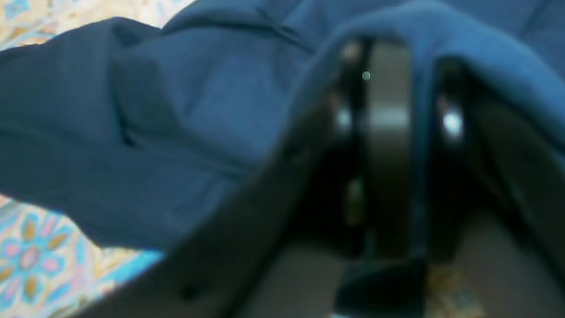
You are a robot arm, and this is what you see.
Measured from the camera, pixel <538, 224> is 0.065 metres away.
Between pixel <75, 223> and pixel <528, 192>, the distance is 0.396 metres.
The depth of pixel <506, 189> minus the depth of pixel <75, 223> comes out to -0.350 metres.
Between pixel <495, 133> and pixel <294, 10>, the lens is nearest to pixel <495, 133>.
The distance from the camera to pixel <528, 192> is 0.070 metres.
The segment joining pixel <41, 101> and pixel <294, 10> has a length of 0.207 metres.
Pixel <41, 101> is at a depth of 0.440 metres.
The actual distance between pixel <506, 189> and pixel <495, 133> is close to 0.015 metres.
